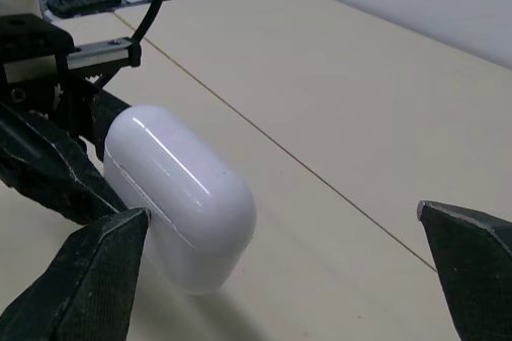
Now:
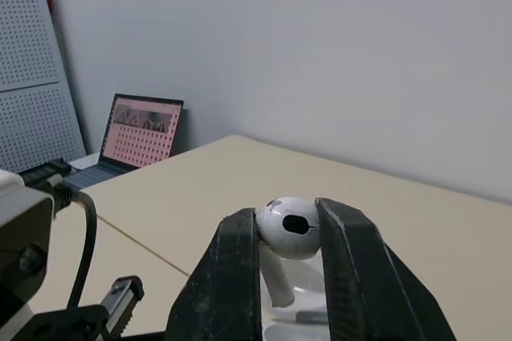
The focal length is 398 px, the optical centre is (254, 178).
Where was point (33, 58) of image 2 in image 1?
out of view
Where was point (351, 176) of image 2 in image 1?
[396, 33]
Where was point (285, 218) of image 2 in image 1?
moved
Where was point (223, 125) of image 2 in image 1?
out of view
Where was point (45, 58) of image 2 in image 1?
out of view
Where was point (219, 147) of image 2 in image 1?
out of view
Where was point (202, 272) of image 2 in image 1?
on the gripper
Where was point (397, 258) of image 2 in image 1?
on the gripper
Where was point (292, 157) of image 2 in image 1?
[341, 8]
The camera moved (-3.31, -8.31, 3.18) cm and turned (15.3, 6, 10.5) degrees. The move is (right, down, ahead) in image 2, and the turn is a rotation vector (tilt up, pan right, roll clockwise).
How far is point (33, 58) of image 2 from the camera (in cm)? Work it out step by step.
In image 1: out of view, so can't triangulate
Depth ≈ 109.0 cm
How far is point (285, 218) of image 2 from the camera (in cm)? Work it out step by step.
In image 1: it moved, so can't triangulate
Depth ≈ 9.5 cm
